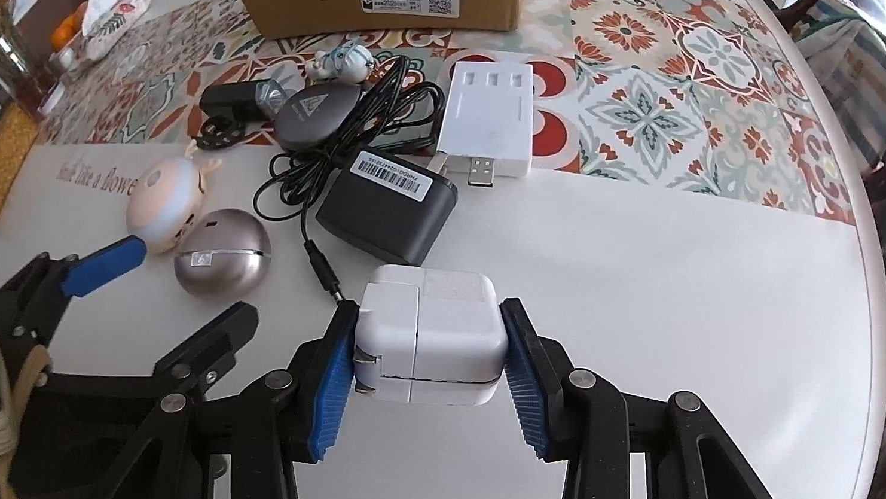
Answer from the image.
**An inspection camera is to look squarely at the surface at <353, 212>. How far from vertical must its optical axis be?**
Approx. 11°.

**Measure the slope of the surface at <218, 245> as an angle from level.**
Approx. 6°.

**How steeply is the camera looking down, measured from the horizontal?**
Approx. 67°.

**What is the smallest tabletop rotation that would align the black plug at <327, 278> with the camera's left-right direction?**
Approx. 59°.

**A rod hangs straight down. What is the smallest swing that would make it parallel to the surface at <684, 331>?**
Approx. 90°.

